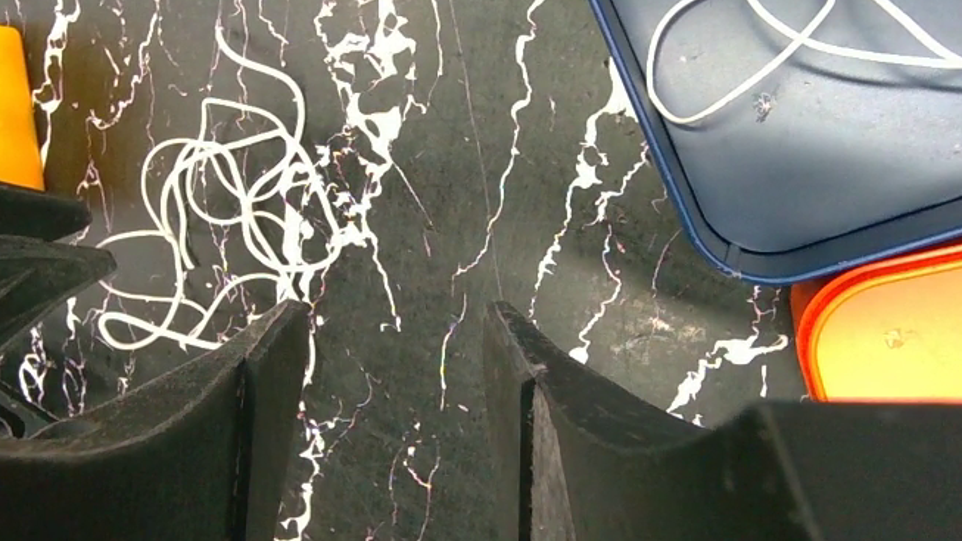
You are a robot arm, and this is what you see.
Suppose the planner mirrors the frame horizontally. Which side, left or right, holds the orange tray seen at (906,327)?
left
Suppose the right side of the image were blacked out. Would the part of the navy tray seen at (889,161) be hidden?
yes
